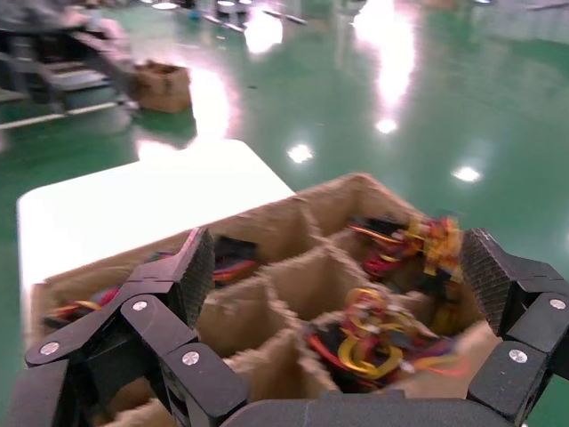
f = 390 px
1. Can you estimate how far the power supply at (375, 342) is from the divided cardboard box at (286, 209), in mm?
~215 millimeters
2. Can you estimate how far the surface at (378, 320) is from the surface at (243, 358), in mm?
~122 millimeters
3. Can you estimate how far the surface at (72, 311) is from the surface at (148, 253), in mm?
~93 millimeters
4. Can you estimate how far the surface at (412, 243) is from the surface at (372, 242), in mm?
~65 millimeters
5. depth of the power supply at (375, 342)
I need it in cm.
~31.8 centimeters
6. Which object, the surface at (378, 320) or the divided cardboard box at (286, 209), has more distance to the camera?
the divided cardboard box at (286, 209)
